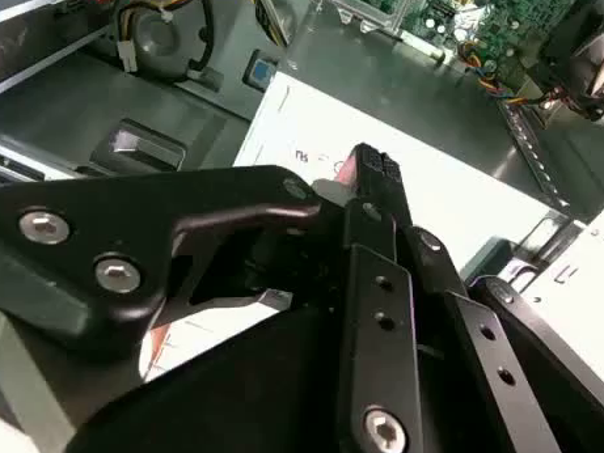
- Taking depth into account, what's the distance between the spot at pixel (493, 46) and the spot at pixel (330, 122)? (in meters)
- 0.166 m
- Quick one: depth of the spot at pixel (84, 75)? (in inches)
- 12.6 in
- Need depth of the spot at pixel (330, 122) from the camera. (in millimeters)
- 204 mm
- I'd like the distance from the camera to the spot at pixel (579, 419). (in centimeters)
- 9.1 cm
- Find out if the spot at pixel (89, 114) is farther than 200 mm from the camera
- Yes
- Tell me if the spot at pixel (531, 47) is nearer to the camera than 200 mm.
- No
